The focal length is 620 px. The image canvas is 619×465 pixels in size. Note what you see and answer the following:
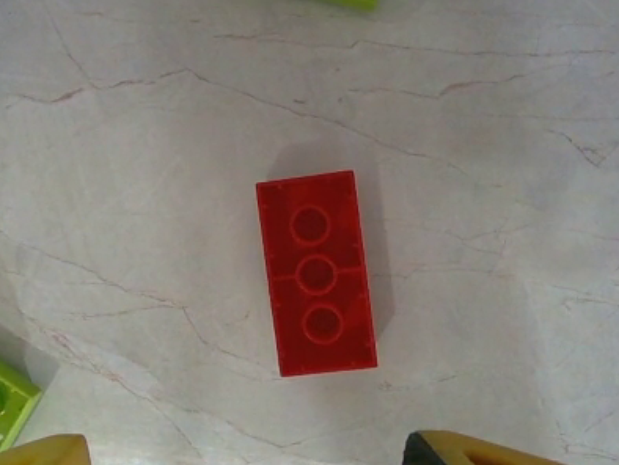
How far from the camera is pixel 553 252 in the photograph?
223mm

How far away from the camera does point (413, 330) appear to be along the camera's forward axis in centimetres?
22.4

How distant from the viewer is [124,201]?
8.72 inches

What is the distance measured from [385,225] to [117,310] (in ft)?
0.337

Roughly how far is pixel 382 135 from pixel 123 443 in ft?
0.485

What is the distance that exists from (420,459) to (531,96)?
0.165m

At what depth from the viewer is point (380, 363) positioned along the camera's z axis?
22.4 cm

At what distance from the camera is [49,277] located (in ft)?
0.730

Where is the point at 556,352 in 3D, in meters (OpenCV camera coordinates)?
(0.085, 0.042, 0.224)

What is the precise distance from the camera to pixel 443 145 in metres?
0.221

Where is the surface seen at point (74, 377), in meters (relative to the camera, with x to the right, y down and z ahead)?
(-0.088, 0.055, 0.224)

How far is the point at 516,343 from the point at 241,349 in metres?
0.096

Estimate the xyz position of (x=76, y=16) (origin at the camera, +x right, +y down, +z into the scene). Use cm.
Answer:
(-8.6, -8.0, 21.9)

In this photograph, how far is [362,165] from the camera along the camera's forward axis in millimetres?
221

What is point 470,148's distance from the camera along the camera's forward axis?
221 millimetres

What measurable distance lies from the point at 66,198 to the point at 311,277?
0.317 ft

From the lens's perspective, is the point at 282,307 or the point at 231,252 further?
the point at 231,252

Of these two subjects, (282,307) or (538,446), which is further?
(538,446)

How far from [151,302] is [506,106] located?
0.143 m

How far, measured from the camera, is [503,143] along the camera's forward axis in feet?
0.726
